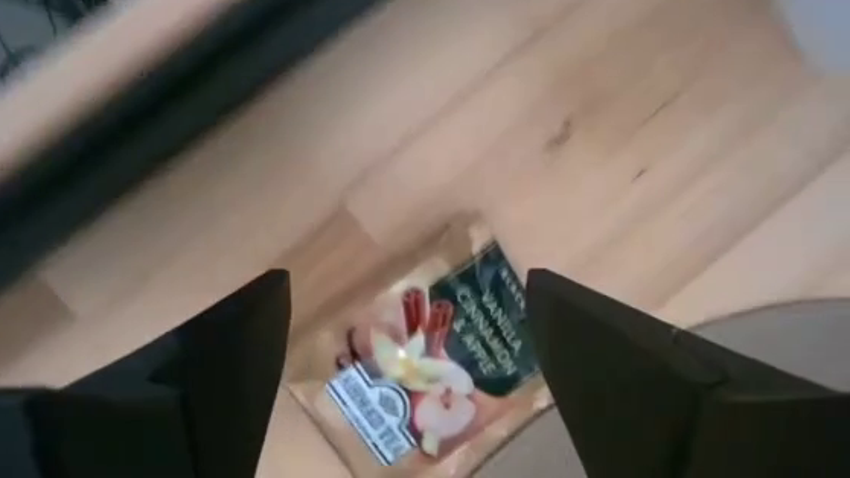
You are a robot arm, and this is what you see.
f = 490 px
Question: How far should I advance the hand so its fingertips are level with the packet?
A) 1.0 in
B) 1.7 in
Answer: A) 1.0 in

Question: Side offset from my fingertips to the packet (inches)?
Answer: 0.2 in to the right

